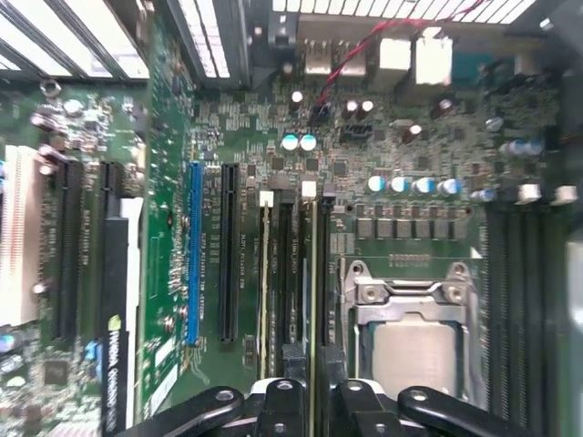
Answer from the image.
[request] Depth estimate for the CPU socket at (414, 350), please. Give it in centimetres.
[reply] 18.5 centimetres
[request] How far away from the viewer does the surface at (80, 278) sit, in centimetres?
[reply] 18.4 centimetres
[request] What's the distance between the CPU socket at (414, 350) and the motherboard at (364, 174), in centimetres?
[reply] 9.6 centimetres
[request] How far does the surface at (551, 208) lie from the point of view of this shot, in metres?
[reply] 0.196 metres
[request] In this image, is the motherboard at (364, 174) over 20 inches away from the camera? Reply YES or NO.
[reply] NO
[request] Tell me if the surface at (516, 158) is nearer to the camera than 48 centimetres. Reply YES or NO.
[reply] YES
